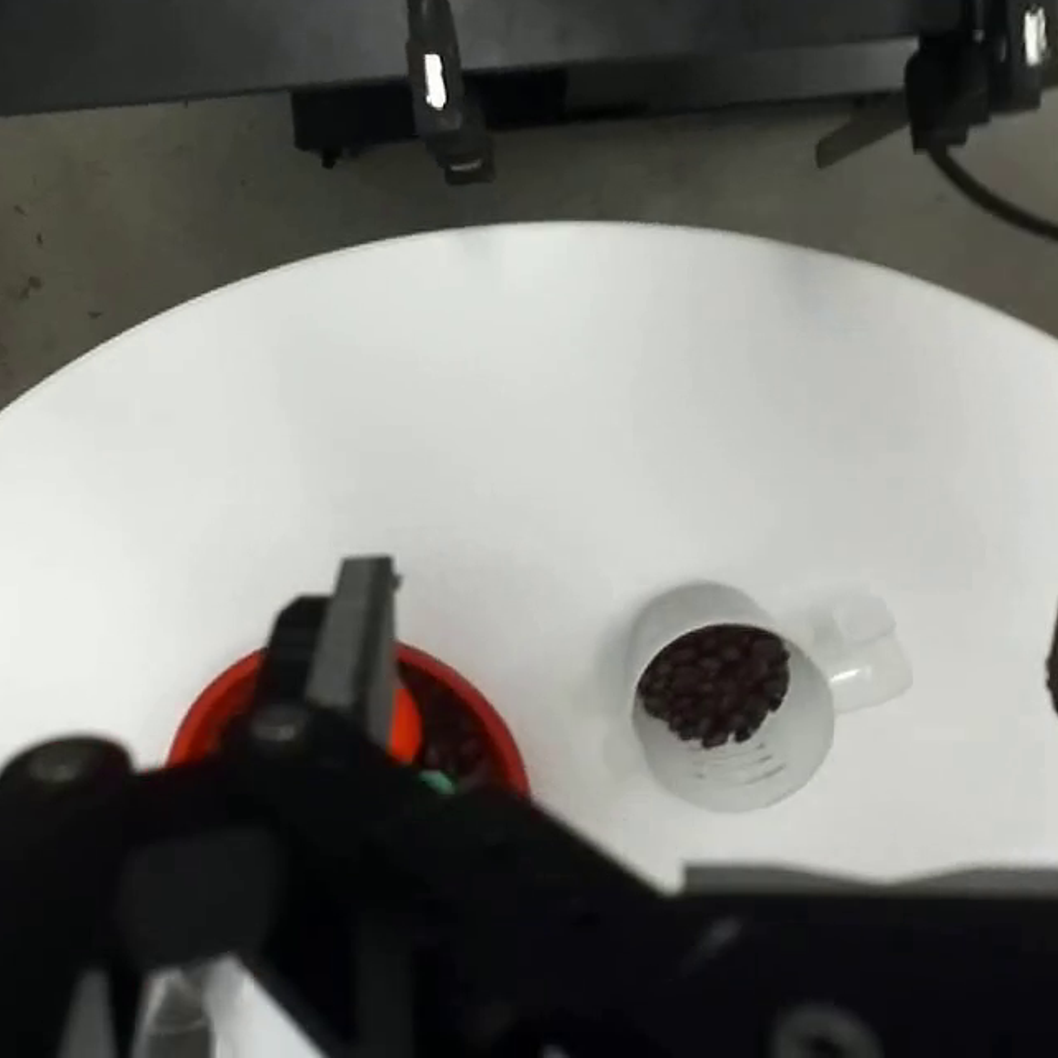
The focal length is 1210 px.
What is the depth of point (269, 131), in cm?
142.5
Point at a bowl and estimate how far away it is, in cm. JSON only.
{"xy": [500, 729], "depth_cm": 54.5}
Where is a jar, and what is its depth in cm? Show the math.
Location: (737, 770)
Edge pixels: (628, 689), (869, 707)
Size in pixels = sqrt((869 - 628)^2 + (707 - 689)^2) = 242 px
Actual size: about 11.9 cm
Depth = focal length * actual size / size in pixels = 1210 * 11.9 / 242 = 59.5 cm
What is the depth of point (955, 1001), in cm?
8.7
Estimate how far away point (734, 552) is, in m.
0.570
